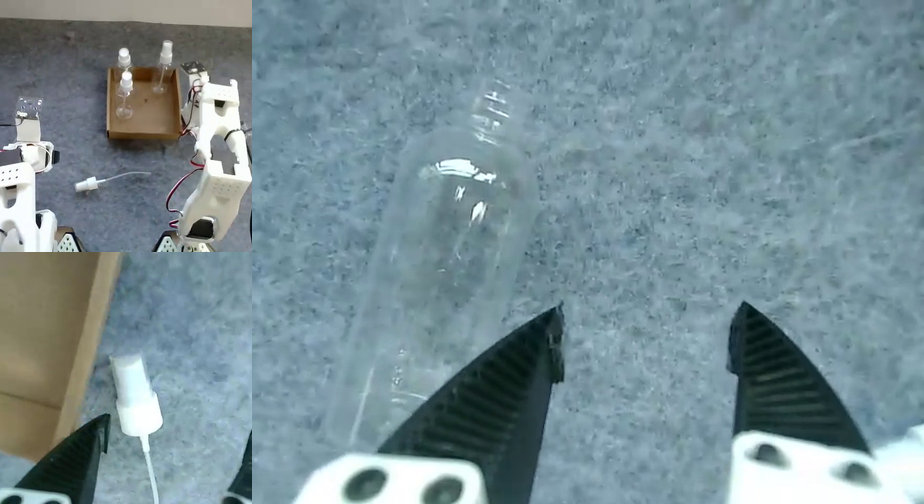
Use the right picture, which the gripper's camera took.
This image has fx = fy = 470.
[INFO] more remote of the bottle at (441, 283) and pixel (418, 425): bottle at (441, 283)
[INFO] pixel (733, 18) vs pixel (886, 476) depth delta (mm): 74
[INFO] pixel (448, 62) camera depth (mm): 157
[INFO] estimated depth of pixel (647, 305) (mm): 156
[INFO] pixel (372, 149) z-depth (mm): 163
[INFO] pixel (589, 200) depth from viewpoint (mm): 155
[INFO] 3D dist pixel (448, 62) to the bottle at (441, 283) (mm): 74
